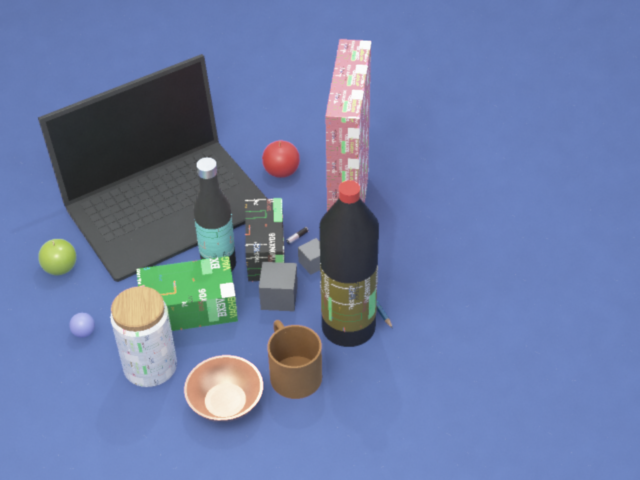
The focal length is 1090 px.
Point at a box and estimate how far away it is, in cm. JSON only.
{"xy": [194, 291], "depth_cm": 173.5}
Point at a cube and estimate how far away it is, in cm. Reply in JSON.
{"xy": [310, 256], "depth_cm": 182.1}
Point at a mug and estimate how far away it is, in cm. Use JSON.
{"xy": [294, 352], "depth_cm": 171.4}
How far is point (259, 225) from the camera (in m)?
1.824
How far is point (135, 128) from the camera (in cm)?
193.8
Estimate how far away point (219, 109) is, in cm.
214.3
